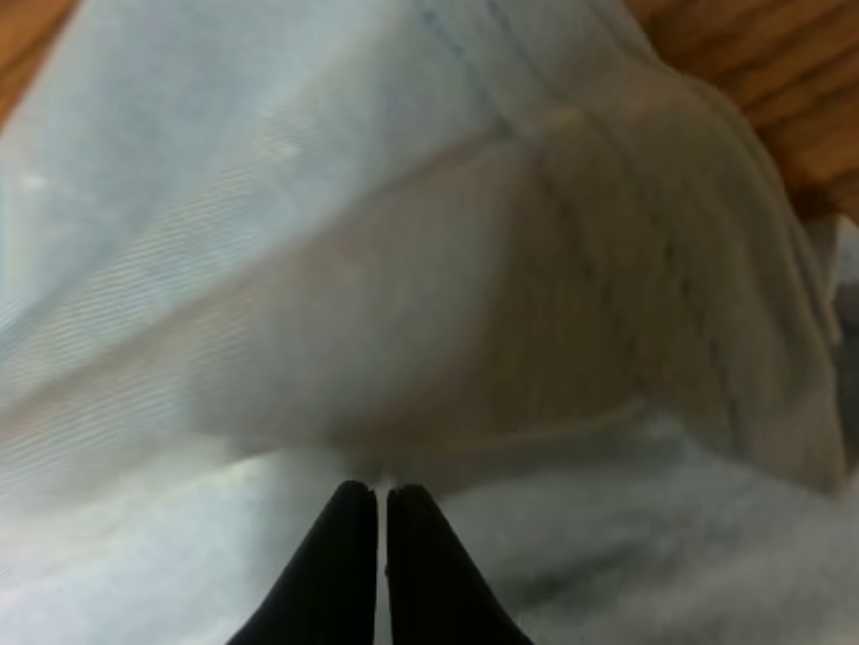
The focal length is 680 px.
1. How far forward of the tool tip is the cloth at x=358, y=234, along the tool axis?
It's 1.5 cm.
